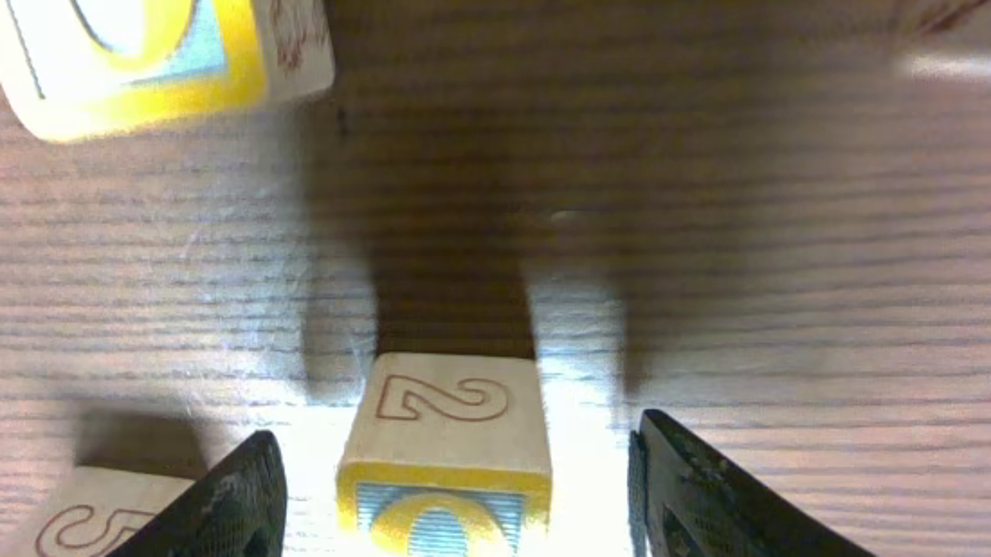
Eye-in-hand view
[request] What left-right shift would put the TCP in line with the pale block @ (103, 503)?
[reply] Left: 0.065 m.
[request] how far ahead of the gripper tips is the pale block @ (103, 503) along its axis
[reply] About 0.009 m.
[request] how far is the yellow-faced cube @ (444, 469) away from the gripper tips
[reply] About 0.018 m.
